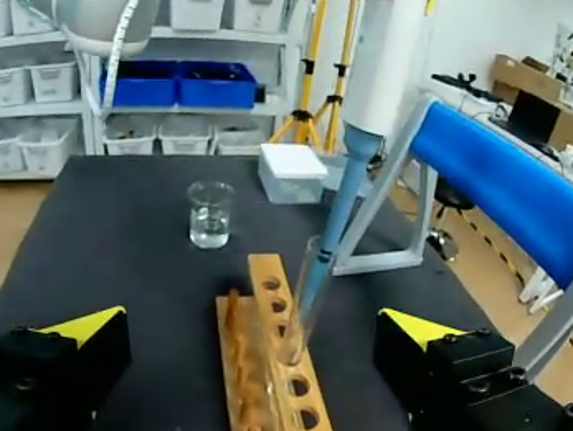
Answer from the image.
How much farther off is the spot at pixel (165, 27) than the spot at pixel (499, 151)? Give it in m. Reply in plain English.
I'd say 1.22 m.
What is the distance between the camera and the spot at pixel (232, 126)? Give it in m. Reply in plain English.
Roughly 2.28 m from the viewpoint.
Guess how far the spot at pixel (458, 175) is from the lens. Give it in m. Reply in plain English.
0.33 m or so.
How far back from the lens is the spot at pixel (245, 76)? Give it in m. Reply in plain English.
Somewhere near 1.95 m.
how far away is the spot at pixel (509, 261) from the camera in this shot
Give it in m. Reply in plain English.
The spot at pixel (509, 261) sits about 1.95 m away.
